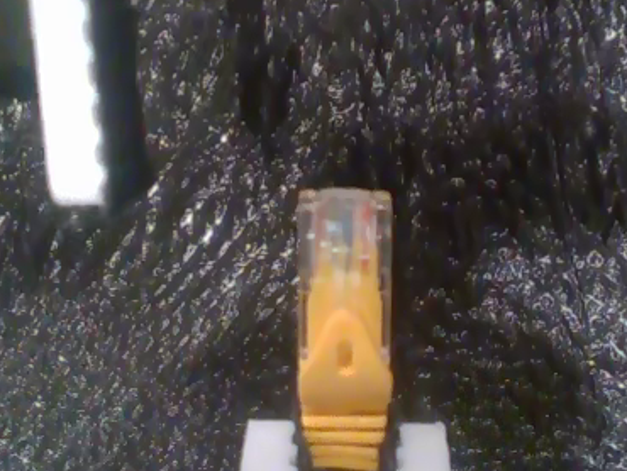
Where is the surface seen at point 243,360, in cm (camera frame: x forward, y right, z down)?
(36.8, -2.5, 4.4)

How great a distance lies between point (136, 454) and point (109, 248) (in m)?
0.07

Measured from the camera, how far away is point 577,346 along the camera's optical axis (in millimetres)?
353

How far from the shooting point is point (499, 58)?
36.7 cm

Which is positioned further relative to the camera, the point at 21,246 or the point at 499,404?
the point at 21,246

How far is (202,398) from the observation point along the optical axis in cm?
36.8

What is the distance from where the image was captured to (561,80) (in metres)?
0.36

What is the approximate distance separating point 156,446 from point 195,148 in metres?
0.11

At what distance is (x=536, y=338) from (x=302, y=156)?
4.14 inches

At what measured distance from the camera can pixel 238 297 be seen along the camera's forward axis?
0.37 meters

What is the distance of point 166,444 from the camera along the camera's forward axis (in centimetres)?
36.8

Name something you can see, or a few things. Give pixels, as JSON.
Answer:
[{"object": "cable", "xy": [343, 339]}]

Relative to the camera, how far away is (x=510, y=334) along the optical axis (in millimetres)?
357

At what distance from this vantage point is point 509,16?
36.7 centimetres

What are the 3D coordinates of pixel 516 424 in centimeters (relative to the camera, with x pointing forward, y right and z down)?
(35.3, 6.9, 6.5)

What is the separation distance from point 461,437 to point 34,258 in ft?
0.55
